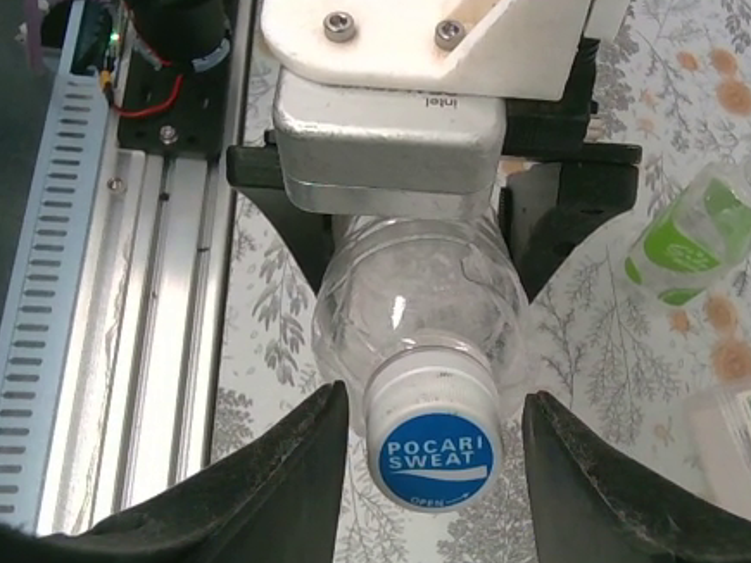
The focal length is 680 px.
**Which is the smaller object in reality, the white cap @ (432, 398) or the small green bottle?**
the white cap

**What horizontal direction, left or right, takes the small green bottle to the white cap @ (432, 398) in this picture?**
left

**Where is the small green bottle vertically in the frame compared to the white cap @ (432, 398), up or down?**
up

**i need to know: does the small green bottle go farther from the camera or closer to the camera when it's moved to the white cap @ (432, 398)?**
closer

